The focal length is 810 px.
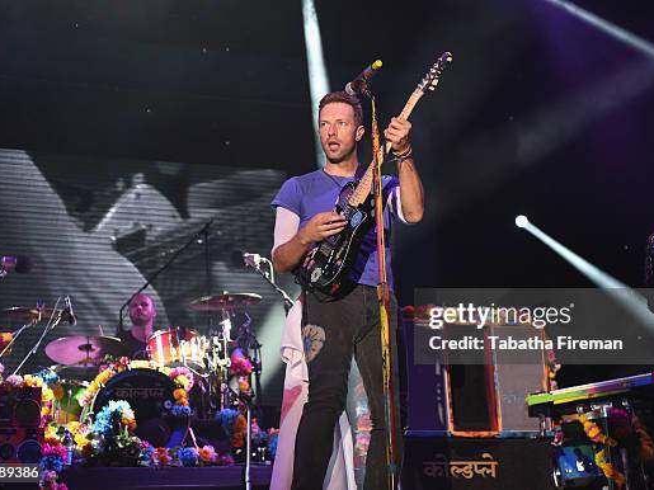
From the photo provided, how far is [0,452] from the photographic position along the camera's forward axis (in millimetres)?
5237

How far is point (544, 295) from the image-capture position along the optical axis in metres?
8.13

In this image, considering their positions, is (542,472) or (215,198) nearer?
(542,472)

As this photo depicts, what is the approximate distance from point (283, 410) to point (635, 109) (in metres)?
5.53

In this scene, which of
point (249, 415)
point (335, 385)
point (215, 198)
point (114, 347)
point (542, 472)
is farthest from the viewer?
point (215, 198)

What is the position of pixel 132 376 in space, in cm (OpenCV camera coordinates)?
(-153, 104, 640)

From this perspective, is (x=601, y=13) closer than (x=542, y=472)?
No

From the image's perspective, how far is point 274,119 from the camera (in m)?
9.38

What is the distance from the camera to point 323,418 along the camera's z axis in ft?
9.74

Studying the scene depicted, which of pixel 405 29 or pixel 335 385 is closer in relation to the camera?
pixel 335 385

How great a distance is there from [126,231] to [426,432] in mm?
5382

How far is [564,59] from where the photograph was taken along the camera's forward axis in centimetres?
810

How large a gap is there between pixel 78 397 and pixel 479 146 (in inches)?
194

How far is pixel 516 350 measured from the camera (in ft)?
16.5

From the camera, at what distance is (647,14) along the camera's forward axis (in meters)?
7.38

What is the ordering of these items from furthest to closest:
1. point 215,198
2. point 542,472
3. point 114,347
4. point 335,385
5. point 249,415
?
point 215,198
point 114,347
point 249,415
point 542,472
point 335,385

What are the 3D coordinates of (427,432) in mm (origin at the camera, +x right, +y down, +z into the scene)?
(531, 990, 4255)

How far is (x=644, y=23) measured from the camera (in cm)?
743

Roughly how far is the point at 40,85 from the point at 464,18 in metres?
4.57

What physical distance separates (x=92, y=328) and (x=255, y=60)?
11.3 ft

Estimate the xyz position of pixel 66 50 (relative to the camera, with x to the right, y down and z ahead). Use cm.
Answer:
(-276, -207, 862)

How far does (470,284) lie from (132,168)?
3912mm

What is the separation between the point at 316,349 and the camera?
10.1 feet
